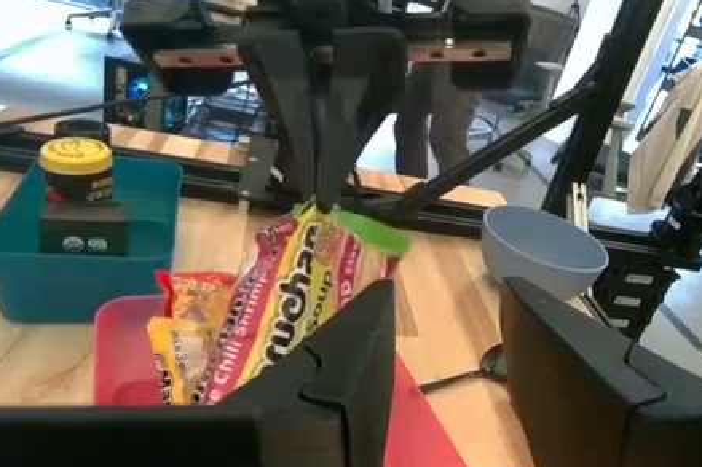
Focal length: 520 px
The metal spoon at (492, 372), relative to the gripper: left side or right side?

right

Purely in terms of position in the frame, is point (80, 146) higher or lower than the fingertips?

higher

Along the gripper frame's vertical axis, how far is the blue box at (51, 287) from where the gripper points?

down 0.126 m

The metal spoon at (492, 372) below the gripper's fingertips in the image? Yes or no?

yes

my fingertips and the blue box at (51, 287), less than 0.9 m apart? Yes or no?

yes

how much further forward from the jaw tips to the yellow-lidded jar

approx. 0.306 m

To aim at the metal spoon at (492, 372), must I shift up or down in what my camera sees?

down

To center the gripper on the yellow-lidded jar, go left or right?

left

